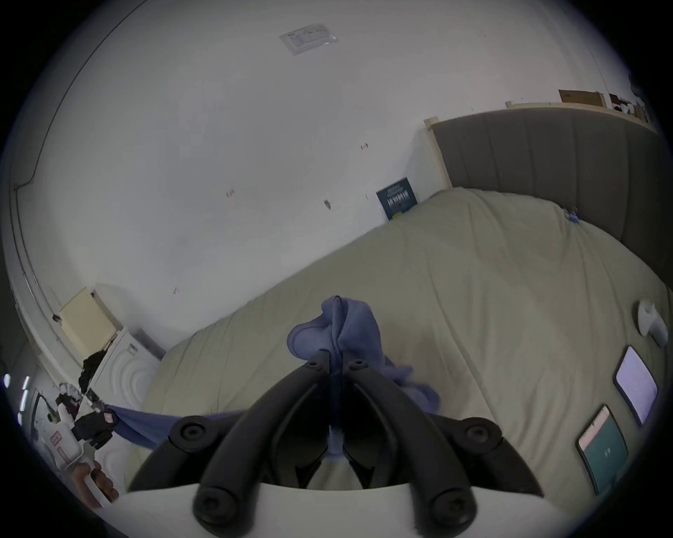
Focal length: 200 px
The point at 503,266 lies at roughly 32.5 cm from the camera.
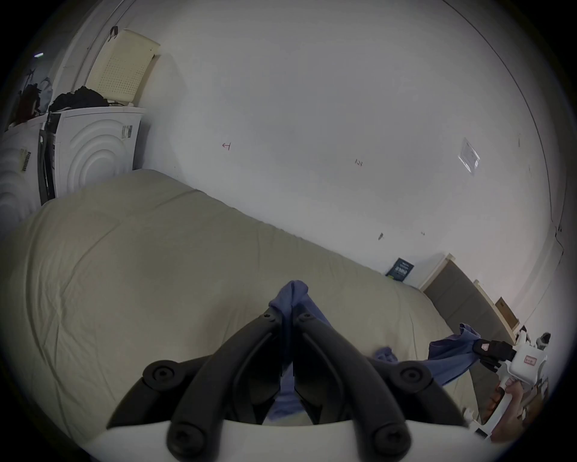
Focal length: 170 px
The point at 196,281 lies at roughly 36.3 cm from the camera.
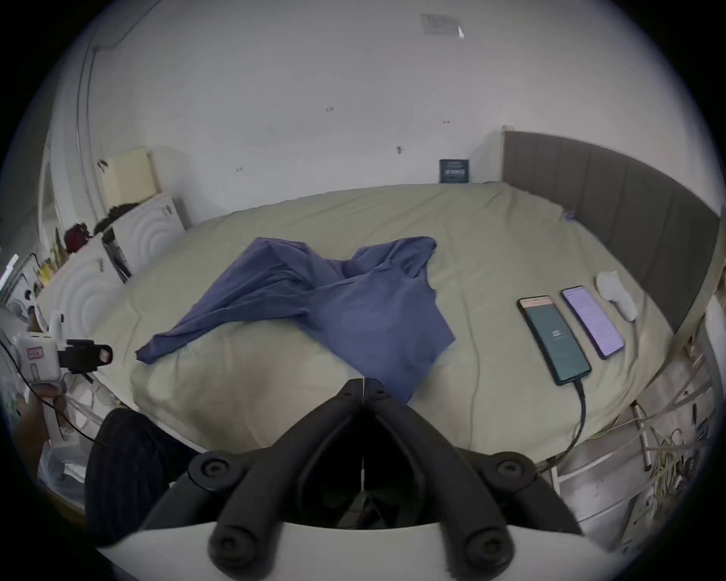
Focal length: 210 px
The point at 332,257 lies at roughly 47.3 cm from the camera.
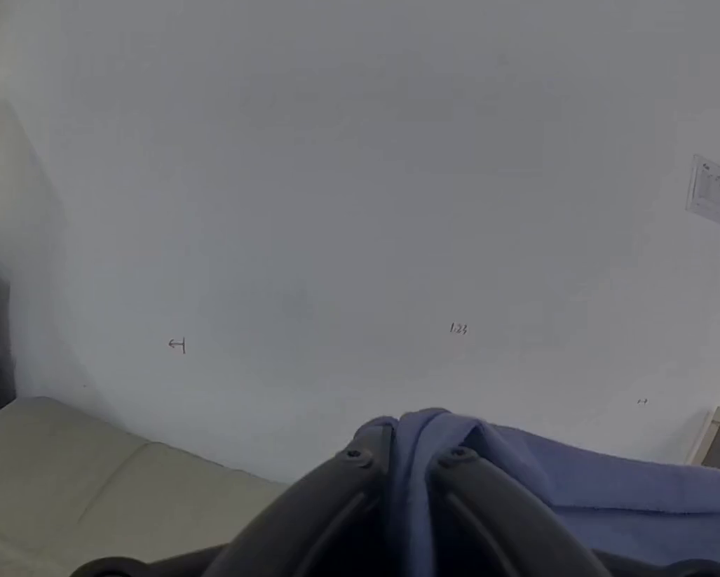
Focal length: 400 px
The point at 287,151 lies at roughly 80.3 cm from the camera.
